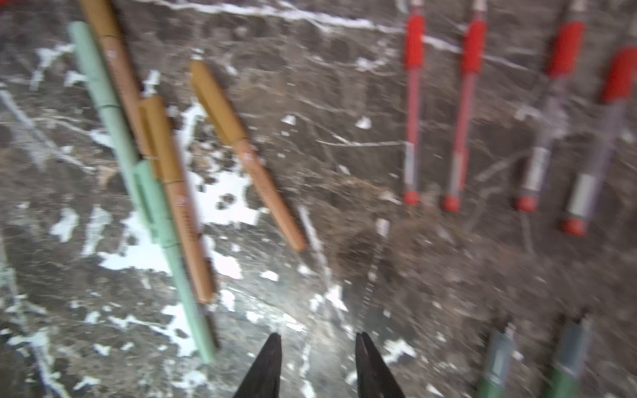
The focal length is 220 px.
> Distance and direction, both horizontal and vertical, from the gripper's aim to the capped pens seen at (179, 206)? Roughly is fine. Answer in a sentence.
Depth aside, aligning with the capped pens seen at (179, 206) needs a move of 4 inches left and 1 inch up.
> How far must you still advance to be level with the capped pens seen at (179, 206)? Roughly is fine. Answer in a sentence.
The approach depth from the fingertips to the capped pens seen at (179, 206) is about 3 inches.
